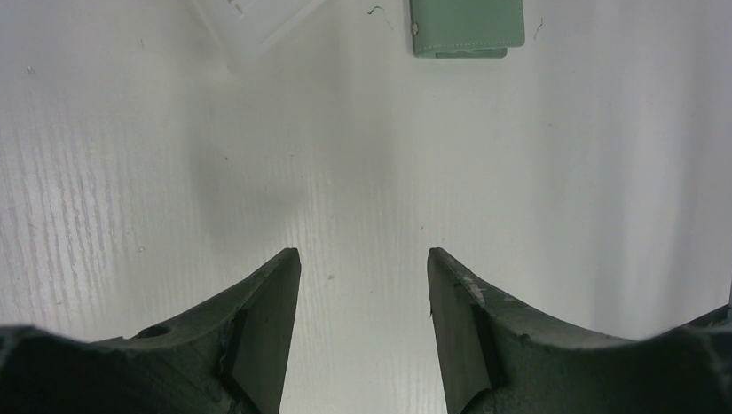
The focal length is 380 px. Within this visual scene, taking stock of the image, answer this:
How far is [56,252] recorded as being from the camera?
170 millimetres

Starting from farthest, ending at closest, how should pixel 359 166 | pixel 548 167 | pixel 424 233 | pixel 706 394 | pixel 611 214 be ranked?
pixel 611 214
pixel 548 167
pixel 424 233
pixel 359 166
pixel 706 394

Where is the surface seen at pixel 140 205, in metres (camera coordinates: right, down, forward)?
(-0.108, -0.001, 0.183)

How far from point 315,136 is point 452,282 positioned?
0.446 ft

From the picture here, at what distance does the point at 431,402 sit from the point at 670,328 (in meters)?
0.328

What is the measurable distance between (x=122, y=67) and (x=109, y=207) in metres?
0.064

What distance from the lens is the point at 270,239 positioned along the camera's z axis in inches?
8.39

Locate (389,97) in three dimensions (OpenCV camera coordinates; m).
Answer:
(0.014, -0.066, 0.233)

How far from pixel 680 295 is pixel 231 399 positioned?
0.530m

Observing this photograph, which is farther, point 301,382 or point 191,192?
point 301,382

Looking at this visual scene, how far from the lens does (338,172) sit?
22.5cm

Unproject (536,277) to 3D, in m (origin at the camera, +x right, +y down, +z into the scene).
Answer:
(0.141, 0.059, 0.316)

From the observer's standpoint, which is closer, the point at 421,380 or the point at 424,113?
the point at 424,113

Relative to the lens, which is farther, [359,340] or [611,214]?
[611,214]

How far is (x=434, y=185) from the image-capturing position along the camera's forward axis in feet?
0.845

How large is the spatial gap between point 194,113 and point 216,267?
0.261 feet

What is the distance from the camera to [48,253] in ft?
0.555

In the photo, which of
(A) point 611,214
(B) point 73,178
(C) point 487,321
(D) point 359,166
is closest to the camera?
(C) point 487,321

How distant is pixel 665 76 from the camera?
0.356 m

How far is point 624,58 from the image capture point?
32.6 cm

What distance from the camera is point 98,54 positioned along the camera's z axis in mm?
168

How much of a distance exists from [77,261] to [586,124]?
358 mm

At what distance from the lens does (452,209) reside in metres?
0.266
